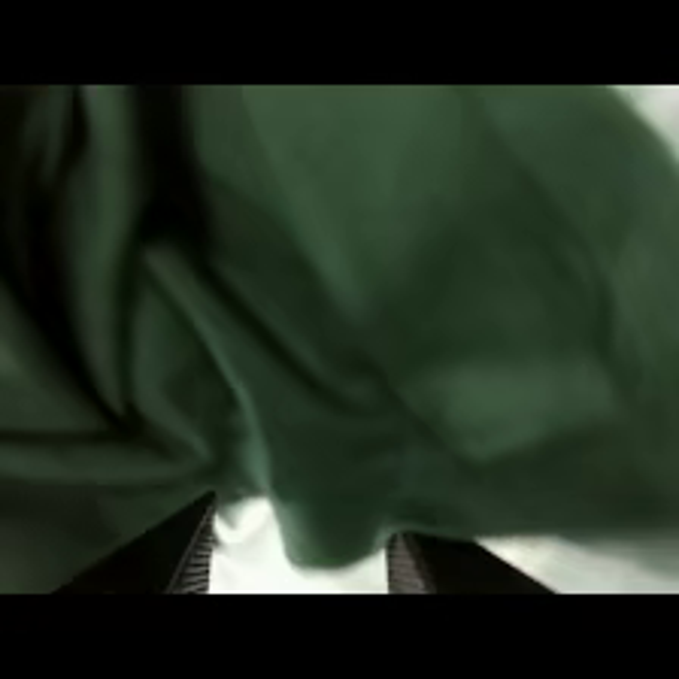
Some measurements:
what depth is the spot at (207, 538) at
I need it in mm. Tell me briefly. Roughly 177 mm.
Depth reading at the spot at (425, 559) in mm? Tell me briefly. The camera is 155 mm from the spot at (425, 559).
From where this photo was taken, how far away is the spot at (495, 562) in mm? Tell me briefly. The spot at (495, 562) sits about 145 mm away.
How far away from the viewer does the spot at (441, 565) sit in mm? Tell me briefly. I'd say 148 mm.
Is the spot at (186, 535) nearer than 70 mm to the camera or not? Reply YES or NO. NO
